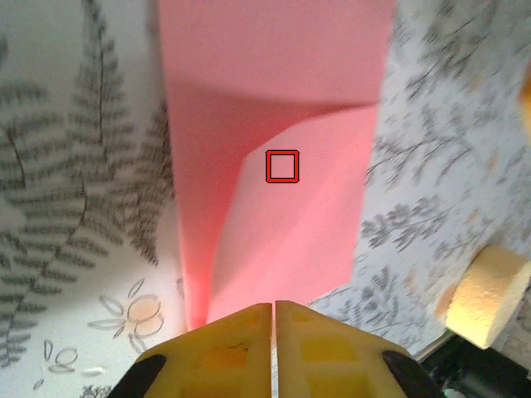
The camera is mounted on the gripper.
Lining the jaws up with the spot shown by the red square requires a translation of 0 inches right and 1 inch up.
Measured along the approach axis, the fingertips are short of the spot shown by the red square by 2 inches.
